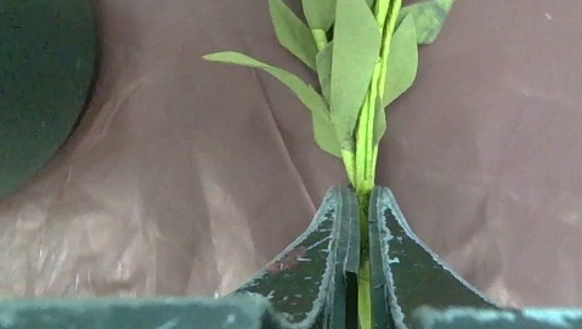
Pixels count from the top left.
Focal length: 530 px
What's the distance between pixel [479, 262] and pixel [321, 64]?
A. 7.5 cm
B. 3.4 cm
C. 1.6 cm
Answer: A.
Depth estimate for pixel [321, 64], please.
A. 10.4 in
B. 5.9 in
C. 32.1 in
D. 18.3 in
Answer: B.
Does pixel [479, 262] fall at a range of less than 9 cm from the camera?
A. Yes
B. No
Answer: B.
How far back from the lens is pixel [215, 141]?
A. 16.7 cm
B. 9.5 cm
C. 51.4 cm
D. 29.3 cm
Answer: A.
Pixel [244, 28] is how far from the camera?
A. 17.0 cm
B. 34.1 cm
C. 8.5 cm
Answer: A.
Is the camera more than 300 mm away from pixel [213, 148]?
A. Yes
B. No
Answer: B.
